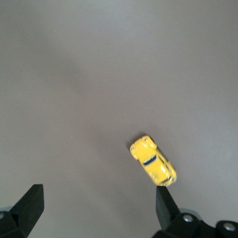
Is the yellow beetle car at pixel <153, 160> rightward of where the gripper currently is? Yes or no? yes
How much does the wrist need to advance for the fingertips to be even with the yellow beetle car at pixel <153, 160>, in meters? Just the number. 0.182
